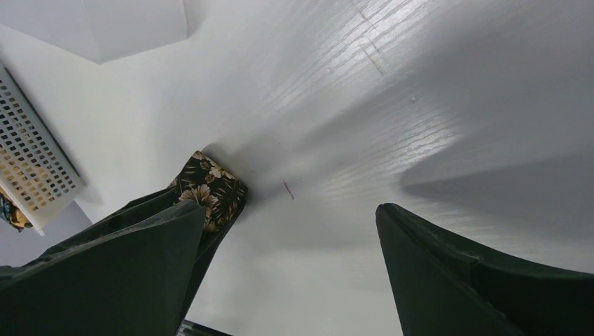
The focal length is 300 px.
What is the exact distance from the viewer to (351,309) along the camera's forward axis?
0.246 metres

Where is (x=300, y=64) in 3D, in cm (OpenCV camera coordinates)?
(0.3, -5.3, 15.6)

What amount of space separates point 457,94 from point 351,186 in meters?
0.077

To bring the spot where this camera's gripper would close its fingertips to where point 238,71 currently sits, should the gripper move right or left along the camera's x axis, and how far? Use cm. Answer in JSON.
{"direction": "left", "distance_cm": 3.2}

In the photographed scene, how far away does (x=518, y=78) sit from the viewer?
0.342 ft

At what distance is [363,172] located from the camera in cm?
16.7

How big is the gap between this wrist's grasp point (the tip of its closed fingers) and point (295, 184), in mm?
59

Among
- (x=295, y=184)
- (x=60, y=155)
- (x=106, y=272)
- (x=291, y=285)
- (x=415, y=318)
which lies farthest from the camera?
(x=60, y=155)

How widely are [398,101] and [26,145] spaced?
64.2cm

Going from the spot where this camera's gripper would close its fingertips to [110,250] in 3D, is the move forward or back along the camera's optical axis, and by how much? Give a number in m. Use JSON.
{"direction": "back", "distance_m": 0.071}

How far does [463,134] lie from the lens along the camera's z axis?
0.125m

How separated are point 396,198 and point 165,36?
0.165m

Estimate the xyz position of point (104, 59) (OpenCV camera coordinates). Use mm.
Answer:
(-101, -57, 159)

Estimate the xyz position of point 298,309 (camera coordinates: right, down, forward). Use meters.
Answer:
(0.004, 0.145, 0.306)

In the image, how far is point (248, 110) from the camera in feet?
0.650

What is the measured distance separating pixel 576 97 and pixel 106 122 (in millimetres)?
419

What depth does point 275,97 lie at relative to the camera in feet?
0.582

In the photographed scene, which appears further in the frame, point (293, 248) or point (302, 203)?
point (293, 248)

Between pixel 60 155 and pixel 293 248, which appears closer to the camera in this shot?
pixel 293 248

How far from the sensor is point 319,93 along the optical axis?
0.158 m

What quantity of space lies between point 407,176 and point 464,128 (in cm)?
3.7

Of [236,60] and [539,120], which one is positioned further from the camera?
[236,60]

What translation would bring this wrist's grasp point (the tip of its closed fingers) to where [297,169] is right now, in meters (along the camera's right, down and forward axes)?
(0.004, -0.016, 0.049)

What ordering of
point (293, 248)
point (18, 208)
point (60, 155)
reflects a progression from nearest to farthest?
point (293, 248), point (18, 208), point (60, 155)

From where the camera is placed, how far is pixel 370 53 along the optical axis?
13.1cm

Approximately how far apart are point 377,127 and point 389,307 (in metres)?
0.140

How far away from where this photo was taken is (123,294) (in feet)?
0.257
